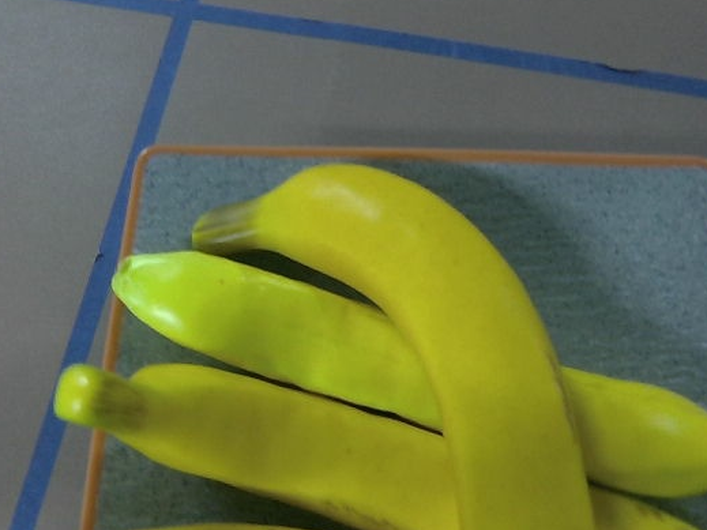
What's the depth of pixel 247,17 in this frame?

It's roughly 32 cm from the lens.

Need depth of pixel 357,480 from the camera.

Roughly 18 cm.

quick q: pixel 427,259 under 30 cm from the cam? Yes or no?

Yes

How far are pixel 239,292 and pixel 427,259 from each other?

Estimated: 6 cm.

